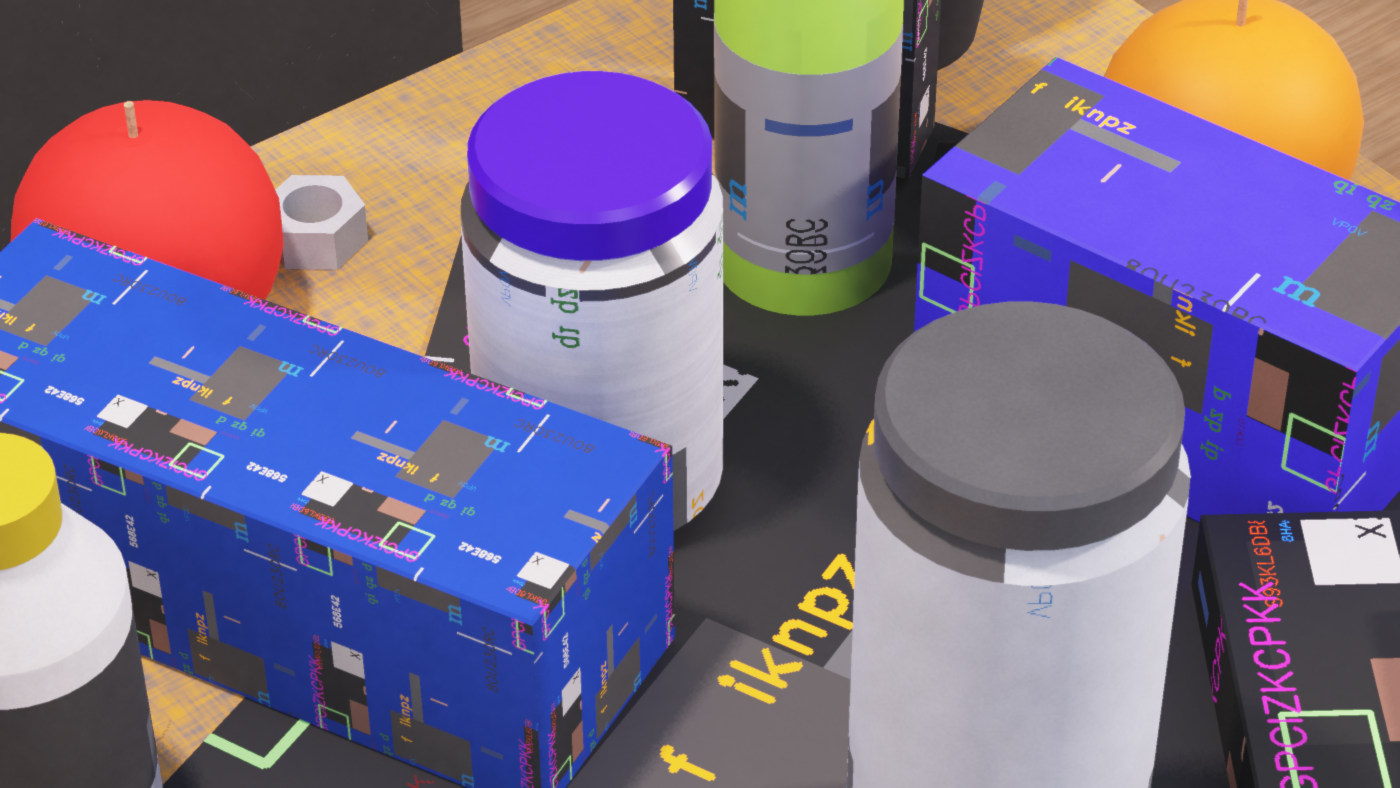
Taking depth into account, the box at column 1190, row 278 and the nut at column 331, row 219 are 25.2 cm apart.
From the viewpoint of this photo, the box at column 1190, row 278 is 82.9 cm away.
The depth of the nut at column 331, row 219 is 94.2 cm.
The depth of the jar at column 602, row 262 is 79.7 cm.
